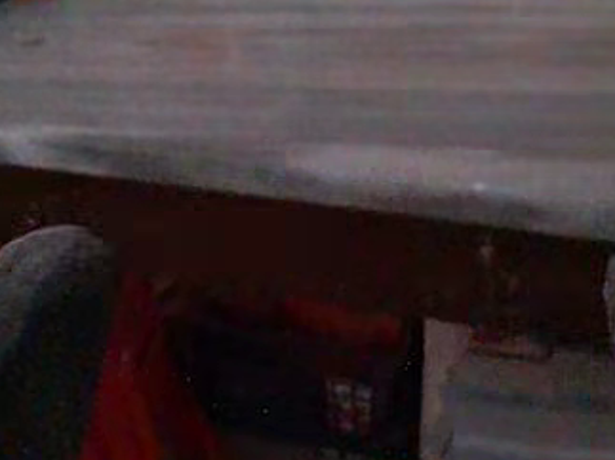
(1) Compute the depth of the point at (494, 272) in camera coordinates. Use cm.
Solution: 29 centimeters
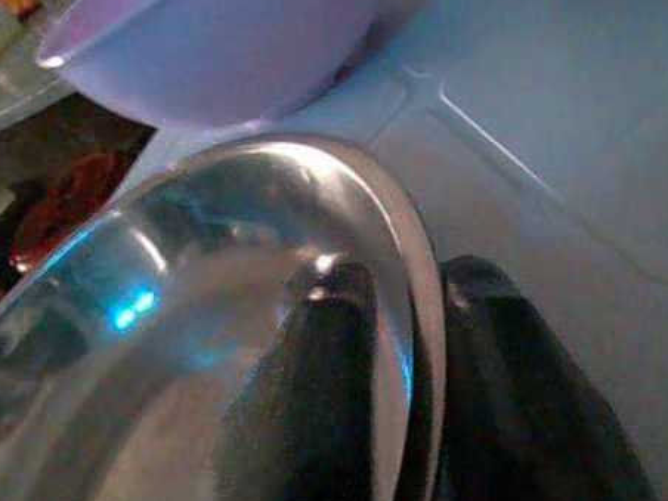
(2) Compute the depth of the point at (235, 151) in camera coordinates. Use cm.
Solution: 16 centimeters
